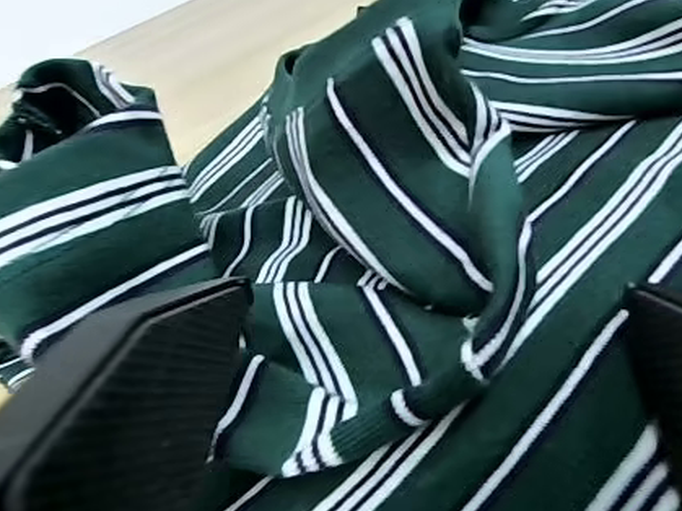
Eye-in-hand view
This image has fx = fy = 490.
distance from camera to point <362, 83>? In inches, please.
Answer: It's about 5.8 in away.
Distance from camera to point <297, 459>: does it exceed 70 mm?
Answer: Yep.
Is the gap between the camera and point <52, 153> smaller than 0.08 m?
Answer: Nope.
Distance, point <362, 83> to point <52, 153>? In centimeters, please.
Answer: Estimated: 8.6 cm.
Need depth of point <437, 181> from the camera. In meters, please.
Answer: Roughly 0.141 m from the viewpoint.
